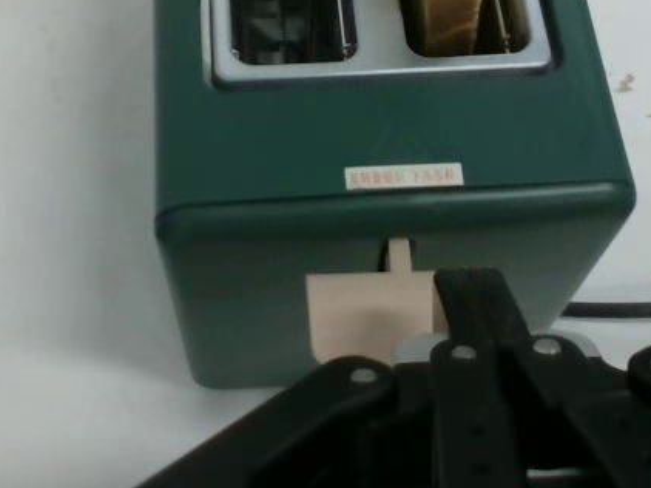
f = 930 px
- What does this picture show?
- A black robotic gripper is next to the beige lever of a green toaster on a white surface.
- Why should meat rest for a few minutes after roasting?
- Resting helps the meat hold on to its juices when it is cut.
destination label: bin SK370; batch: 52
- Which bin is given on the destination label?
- SK370
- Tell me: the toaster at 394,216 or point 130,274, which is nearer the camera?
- the toaster at 394,216
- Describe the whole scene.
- A dark green toaster with a silver-rimmed top stands on a white surface, with a slice of bread in its right slot. A black gripper reaches in from the bottom of the view, close to the beige lever on the toaster's front. A black cord runs off to the right.
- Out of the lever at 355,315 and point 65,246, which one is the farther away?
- point 65,246
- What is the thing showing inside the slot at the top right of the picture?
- A slice of bread
